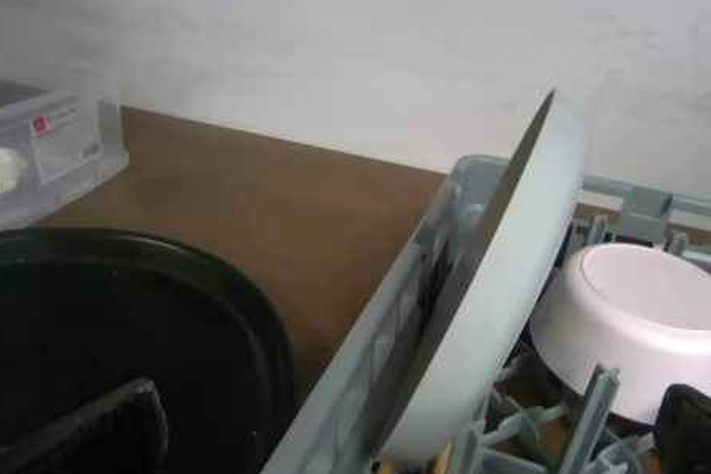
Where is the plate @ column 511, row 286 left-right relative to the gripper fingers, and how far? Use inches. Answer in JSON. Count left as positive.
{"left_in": -1.3}

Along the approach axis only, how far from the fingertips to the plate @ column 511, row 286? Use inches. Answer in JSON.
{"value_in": 2.4}

